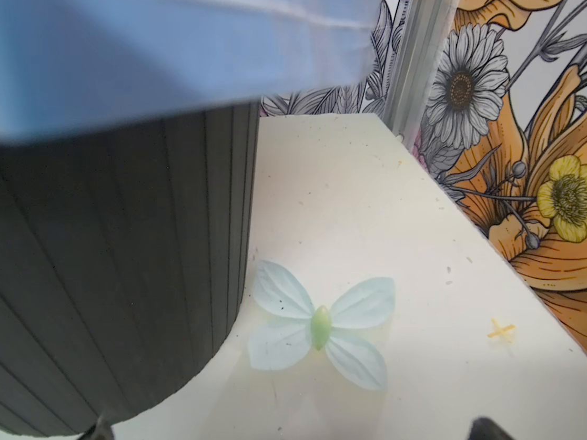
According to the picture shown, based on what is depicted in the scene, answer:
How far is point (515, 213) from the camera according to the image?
0.355 meters

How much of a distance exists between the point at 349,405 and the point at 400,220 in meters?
0.168

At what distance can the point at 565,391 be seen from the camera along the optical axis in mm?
211

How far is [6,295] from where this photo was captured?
0.345 ft

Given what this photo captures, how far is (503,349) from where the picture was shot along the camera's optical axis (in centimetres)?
23.0

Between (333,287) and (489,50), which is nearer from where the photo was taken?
(333,287)

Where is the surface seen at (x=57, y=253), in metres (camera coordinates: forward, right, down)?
(0.104, -0.070, 0.009)

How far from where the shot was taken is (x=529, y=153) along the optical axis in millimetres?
336

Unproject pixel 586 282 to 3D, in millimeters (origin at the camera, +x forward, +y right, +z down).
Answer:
(294, 244, 49)

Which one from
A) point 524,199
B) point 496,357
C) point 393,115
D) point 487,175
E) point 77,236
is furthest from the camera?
point 393,115

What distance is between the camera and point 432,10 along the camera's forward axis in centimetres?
41.5

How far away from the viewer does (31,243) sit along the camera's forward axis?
9.9 cm

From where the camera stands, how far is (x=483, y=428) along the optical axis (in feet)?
0.281

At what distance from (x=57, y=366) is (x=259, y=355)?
108mm

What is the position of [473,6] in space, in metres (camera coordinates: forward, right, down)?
(0.379, 0.188, -0.208)

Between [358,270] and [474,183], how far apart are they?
8.58 inches

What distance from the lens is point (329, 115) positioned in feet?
1.487

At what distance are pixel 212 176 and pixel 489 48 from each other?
0.360m

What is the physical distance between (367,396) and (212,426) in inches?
3.40

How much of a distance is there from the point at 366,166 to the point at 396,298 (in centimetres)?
16.3

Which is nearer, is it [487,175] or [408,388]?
[408,388]

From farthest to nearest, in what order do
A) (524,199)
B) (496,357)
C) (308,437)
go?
(524,199) → (496,357) → (308,437)
